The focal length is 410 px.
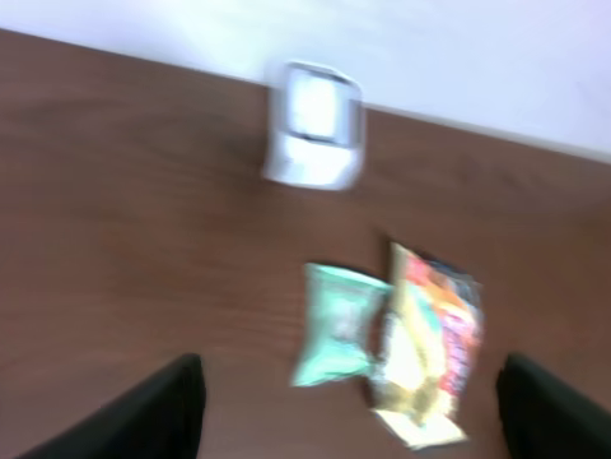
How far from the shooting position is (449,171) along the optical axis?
0.599 meters

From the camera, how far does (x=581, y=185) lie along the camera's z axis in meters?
0.696

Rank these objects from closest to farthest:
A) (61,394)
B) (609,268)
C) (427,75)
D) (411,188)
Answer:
(61,394) → (427,75) → (411,188) → (609,268)

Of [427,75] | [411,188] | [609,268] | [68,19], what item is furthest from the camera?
[609,268]

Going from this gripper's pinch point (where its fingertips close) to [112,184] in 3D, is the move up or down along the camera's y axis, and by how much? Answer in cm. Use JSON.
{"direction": "up", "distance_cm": 7.9}

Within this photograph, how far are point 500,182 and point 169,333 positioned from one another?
1.701 feet

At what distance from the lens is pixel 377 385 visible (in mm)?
428

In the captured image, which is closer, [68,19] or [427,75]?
[68,19]

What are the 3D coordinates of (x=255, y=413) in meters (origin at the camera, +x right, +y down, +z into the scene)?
(-0.047, 0.175, 0.399)

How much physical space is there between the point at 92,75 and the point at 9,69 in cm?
7.2

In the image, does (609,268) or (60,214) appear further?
(609,268)

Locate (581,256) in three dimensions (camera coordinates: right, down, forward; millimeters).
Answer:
(448, 45, 626)

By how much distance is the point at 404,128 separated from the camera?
599 mm

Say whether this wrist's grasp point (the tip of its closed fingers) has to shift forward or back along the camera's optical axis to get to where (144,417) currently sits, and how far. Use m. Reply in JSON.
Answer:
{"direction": "back", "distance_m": 0.017}

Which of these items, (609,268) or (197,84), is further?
(609,268)

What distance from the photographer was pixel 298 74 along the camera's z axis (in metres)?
0.456

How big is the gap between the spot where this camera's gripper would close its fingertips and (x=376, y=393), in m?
0.368

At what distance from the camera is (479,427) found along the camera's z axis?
0.463m

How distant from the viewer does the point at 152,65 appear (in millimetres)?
502

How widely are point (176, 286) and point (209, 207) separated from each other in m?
0.093

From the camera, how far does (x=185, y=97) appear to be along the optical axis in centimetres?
50.2

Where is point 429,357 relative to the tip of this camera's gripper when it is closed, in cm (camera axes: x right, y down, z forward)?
(11.7, 9.6, 31.4)

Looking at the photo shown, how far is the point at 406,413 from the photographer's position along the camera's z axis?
0.414m

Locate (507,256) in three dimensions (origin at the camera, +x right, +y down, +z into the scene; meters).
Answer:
(0.294, 0.040, 0.574)

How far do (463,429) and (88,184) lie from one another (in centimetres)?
48.2

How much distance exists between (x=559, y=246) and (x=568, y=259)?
2.4cm

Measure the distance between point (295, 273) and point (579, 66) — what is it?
46.2 cm
